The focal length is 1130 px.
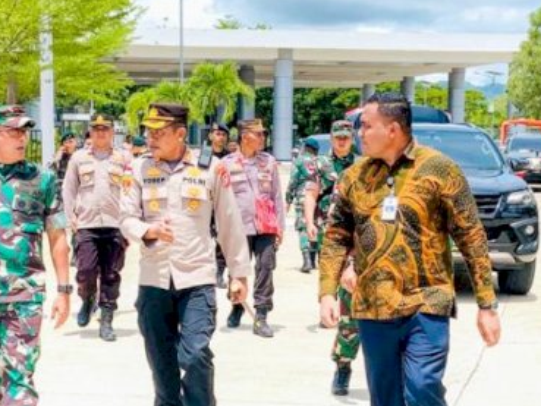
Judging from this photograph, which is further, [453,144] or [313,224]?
[453,144]

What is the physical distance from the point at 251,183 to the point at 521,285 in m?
3.82

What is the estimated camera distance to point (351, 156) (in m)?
8.85

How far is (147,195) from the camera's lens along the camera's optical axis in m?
5.51

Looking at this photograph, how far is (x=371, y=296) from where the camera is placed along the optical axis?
4.66 m

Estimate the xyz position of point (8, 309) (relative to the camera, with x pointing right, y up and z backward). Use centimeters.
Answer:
(-125, -51, -530)

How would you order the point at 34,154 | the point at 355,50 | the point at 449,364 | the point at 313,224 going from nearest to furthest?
1. the point at 449,364
2. the point at 313,224
3. the point at 34,154
4. the point at 355,50

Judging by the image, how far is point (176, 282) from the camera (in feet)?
17.7

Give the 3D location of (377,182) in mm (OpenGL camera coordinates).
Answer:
(441, 84, -4721)

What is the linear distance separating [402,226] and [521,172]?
30308 millimetres

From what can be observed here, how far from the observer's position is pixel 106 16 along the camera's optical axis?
797 inches

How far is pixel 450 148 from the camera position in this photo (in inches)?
507

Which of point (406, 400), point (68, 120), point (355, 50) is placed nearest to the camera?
point (406, 400)

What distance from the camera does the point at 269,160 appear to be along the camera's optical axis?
978 centimetres

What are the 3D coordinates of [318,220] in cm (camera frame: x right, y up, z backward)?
(41, -15, -977)

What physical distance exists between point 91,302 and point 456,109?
4961 cm

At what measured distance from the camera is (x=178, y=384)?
549cm

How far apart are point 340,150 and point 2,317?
4.11 meters

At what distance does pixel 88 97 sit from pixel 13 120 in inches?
876

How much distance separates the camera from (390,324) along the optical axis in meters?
4.65

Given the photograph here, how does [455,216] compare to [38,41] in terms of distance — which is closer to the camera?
[455,216]

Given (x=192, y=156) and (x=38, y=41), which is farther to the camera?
(x=38, y=41)

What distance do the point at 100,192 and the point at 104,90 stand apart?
18674 millimetres
